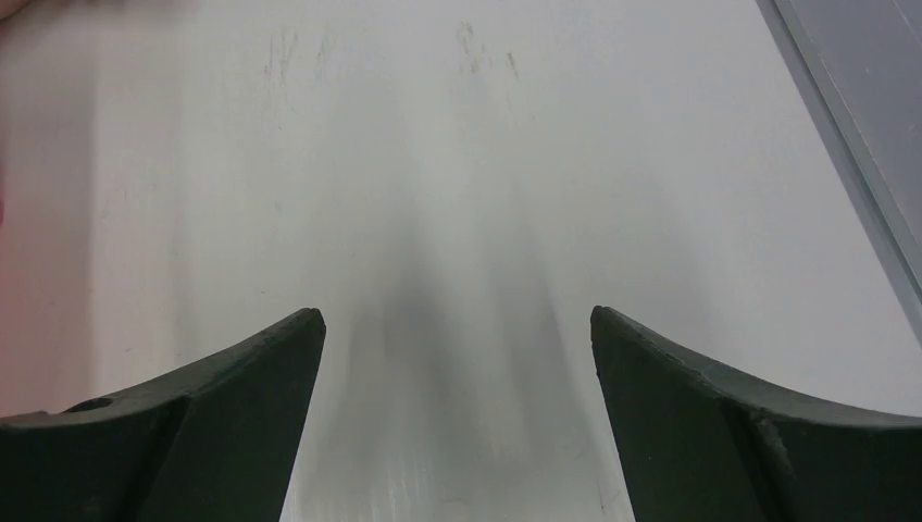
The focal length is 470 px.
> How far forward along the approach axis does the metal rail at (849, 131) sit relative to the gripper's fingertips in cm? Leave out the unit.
15
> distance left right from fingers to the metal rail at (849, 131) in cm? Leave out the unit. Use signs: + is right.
+23
